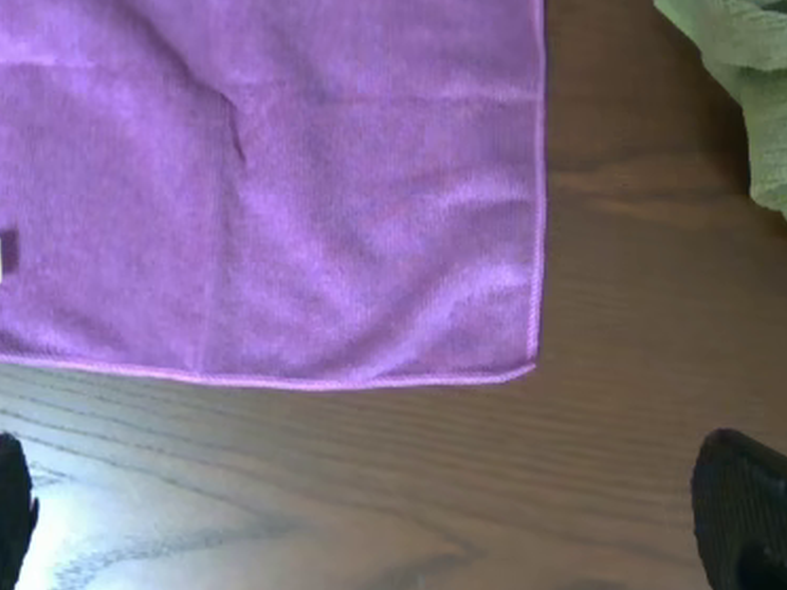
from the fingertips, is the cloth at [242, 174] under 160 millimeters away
nope
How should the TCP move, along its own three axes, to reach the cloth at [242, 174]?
left 55 millimeters, down 41 millimeters, forward 244 millimeters
